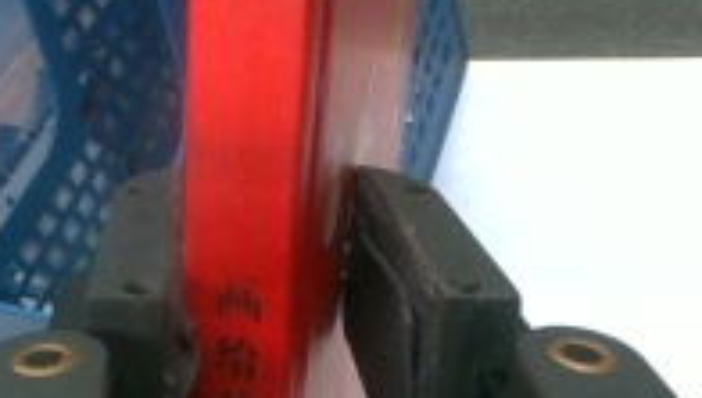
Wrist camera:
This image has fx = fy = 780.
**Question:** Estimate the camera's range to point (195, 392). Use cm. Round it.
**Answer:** It's 8 centimetres away.

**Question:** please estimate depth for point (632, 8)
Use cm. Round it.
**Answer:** Looks like 145 centimetres.

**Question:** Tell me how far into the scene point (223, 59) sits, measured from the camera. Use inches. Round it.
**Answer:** About 3 inches.

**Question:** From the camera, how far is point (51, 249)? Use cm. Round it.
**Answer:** I'd say 39 centimetres.

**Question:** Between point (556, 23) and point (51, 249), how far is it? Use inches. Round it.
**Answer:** About 49 inches, straight-line.

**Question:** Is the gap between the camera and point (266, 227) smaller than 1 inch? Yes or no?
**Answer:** No

